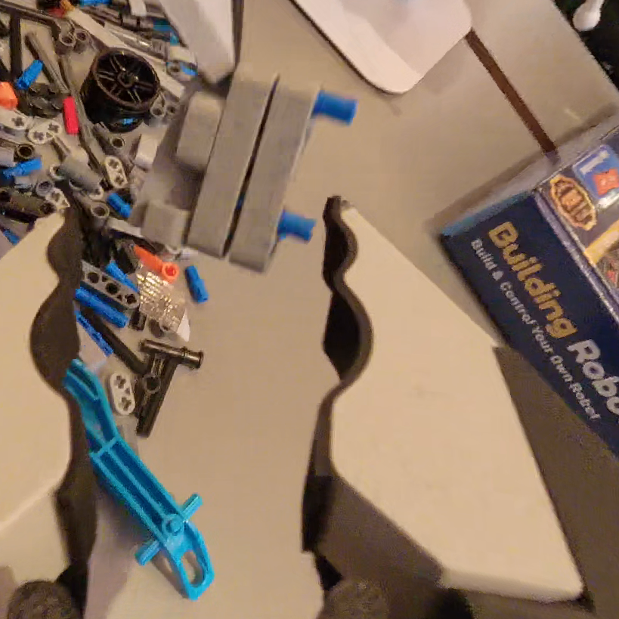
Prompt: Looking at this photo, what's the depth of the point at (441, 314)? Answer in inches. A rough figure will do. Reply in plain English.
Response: From the viewpoint of this photo, the point at (441, 314) is 4 in away.

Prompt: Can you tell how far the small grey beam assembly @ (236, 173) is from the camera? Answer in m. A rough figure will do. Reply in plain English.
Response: The camera sees the small grey beam assembly @ (236, 173) at a depth of 0.12 m.

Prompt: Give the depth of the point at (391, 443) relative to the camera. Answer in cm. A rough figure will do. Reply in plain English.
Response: The range from the camera to the point at (391, 443) is 8 cm.

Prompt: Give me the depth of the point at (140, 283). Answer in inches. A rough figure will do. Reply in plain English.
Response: Relative to the camera, the point at (140, 283) sits at a depth of 9 in.

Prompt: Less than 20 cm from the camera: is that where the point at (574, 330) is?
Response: No.

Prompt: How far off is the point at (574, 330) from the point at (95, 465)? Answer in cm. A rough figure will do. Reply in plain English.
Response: Between the point at (95, 465) and the point at (574, 330), the distance is 24 cm.

